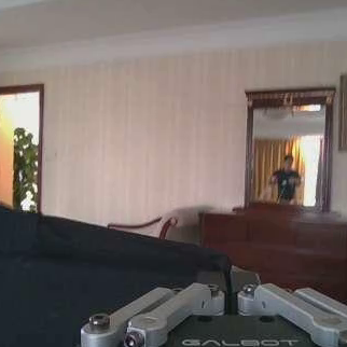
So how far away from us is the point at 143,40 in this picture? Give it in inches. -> 158.4 in
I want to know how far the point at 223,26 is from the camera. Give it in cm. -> 364.2 cm
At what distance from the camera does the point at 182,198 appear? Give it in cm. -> 382.0 cm
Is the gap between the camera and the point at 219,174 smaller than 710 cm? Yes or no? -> Yes
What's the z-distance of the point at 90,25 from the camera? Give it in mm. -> 3834 mm
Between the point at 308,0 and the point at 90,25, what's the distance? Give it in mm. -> 1905 mm
